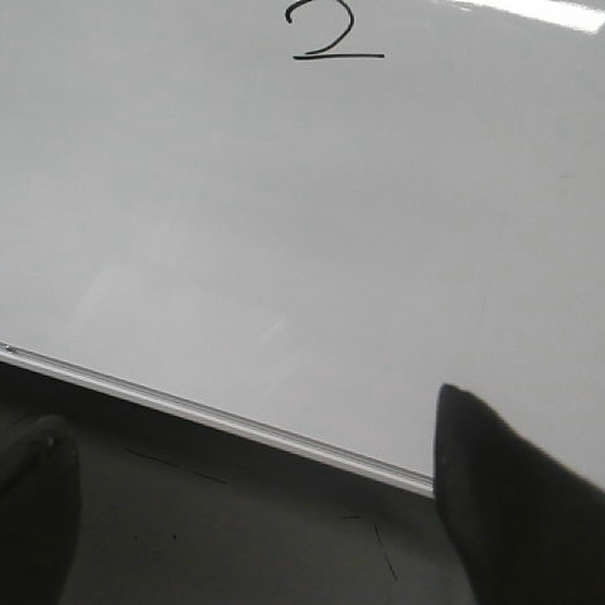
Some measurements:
Q1. Distance of the whiteboard at pixel (127, 201) from the gripper fingertips? No need to be exact. Use a full sentence.
A1. From the fingertips, the distance to the whiteboard at pixel (127, 201) comes to 37 cm.

